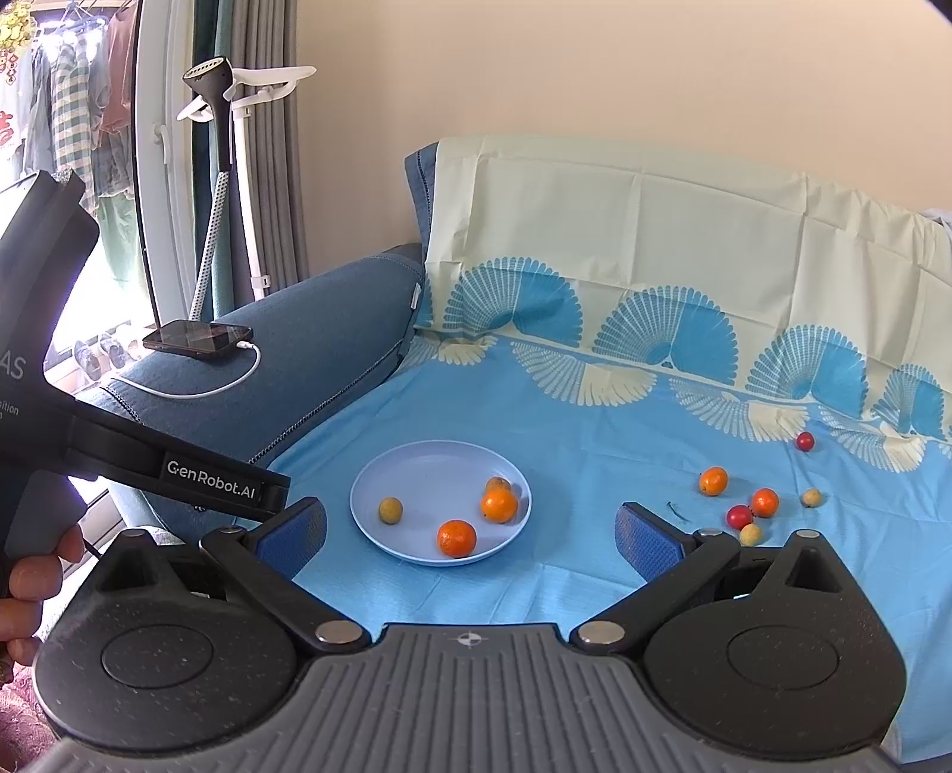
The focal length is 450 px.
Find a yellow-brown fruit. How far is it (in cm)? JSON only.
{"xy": [497, 483], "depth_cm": 49.6}
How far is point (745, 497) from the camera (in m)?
0.490
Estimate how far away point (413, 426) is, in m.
0.632
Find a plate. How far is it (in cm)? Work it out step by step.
Pixel: (381, 476)
Endpoints: (349, 503), (531, 503)
Size in pixels = 531 - 349 = 182 px
Real size: about 20.0 cm
Depth = focal length * real size / size in pixels = 450 * 20.0 / 182 = 49.5 cm
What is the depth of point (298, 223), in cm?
112.4
